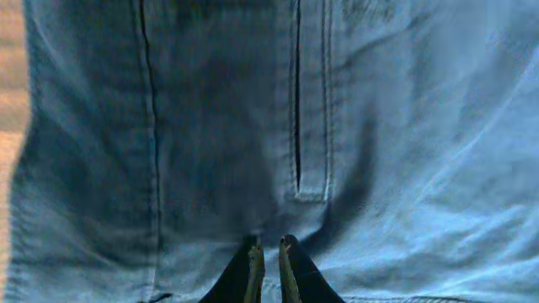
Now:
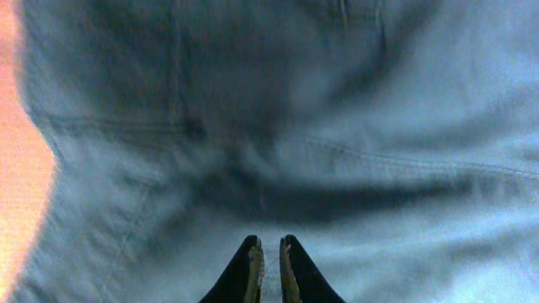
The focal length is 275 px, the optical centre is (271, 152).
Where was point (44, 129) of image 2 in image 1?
out of view
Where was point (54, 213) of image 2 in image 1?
out of view
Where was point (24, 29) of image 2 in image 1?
out of view
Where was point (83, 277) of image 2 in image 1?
out of view
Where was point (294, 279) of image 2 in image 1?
on the gripper
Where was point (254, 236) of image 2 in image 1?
on the gripper
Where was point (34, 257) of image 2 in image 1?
out of view
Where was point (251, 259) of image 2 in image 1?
on the gripper
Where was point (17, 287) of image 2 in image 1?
out of view
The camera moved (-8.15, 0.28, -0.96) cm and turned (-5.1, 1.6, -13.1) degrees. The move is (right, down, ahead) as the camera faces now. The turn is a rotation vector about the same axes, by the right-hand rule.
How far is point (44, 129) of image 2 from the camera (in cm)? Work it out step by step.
Match in image 1: out of view, so can't triangulate
Estimated depth ~ 10.6 cm
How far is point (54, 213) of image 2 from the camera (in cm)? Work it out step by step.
Match in image 1: out of view, so can't triangulate
Estimated depth ~ 12.0 cm
